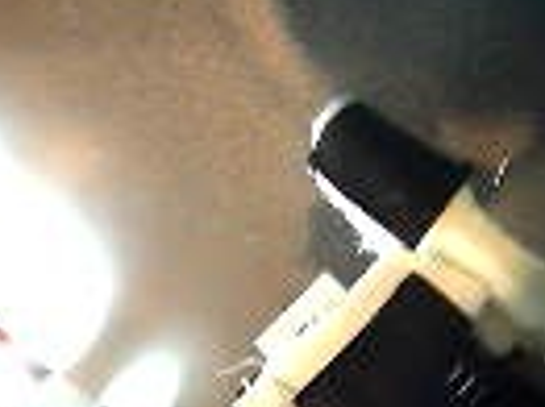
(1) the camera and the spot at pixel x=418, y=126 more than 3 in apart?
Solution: no
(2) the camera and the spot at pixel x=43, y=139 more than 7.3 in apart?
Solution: no
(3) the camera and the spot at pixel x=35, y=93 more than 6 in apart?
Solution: no
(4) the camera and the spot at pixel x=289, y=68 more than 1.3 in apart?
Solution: yes
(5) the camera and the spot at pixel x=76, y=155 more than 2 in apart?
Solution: yes
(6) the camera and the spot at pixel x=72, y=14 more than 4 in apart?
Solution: no
